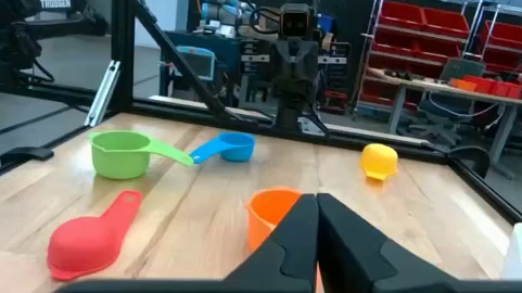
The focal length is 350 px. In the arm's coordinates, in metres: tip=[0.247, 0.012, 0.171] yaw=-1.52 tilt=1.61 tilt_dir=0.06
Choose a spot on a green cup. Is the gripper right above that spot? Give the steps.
Green cup: at (119, 161)
Spot straight below the gripper: below the picture
Error right in the picture ≈ -0.200 m
Error up in the picture ≈ 0.331 m
Picture right, in the arm's axes = (cos(yaw), sin(yaw)) = (cos(-1.52), sin(-1.52)) = (0.051, -0.999)
Picture up, in the arm's axes = (-sin(yaw), cos(yaw)) = (0.999, 0.051)
Move = error right × picture right + error up × picture up = -0.200 × (0.051, -0.999) + 0.331 × (0.999, 0.051) = (0.320, 0.217) m
Target = tip + move = (0.247, 0.012) + (0.320, 0.217) = (0.567, 0.229) m
Distance to move = √(0.320² + 0.217²) = 0.387 m
Lined up (within 0.02 m)? 0.387 ≥ 0.02, so no
